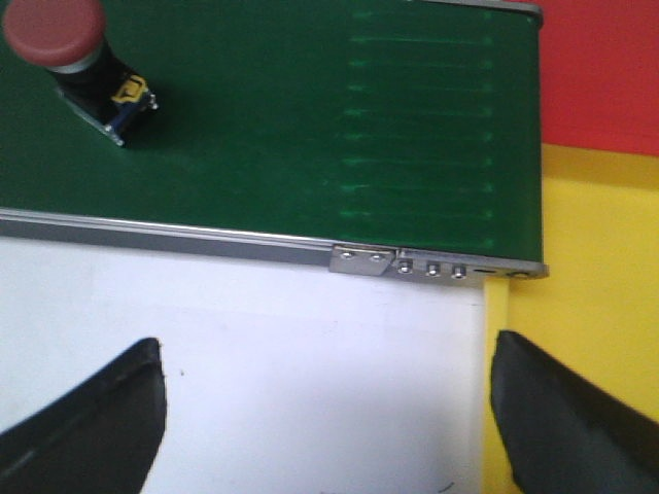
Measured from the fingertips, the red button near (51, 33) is 16.6 centimetres away.
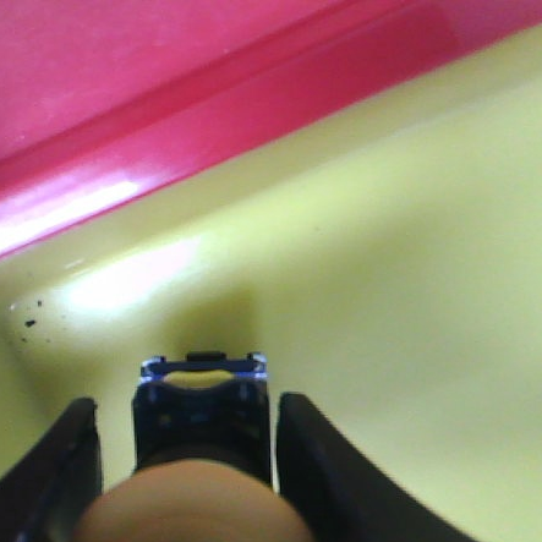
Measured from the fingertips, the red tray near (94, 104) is 8.9 centimetres away.
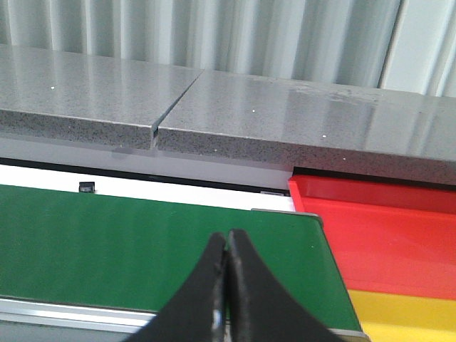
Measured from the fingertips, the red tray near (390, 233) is 44.3 centimetres away.
